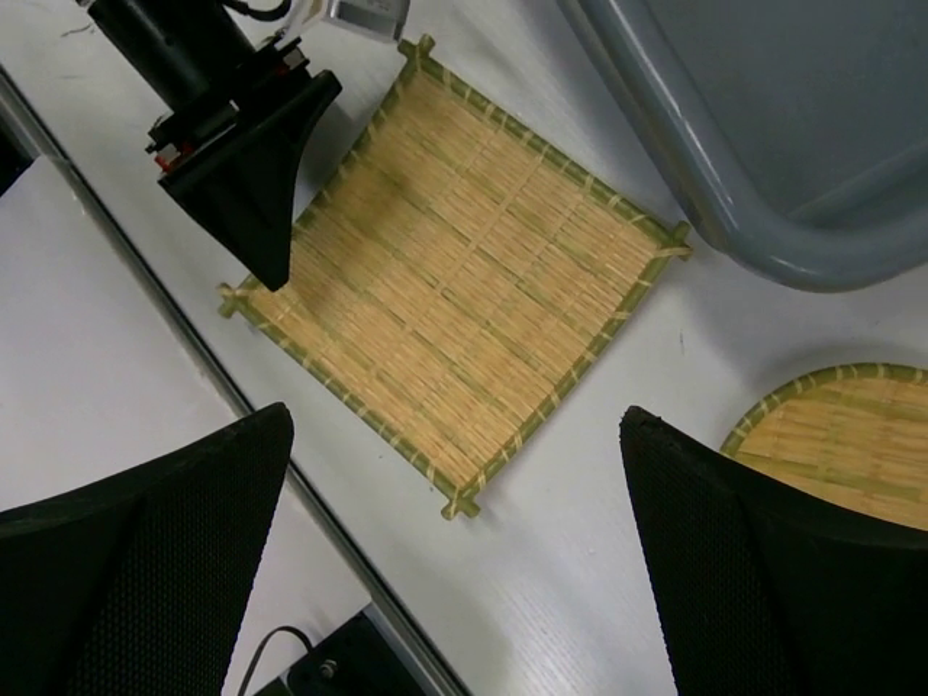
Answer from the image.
### from the fingertips, is the small round tan woven plate at (838, 434) under 63 centimeters away
yes

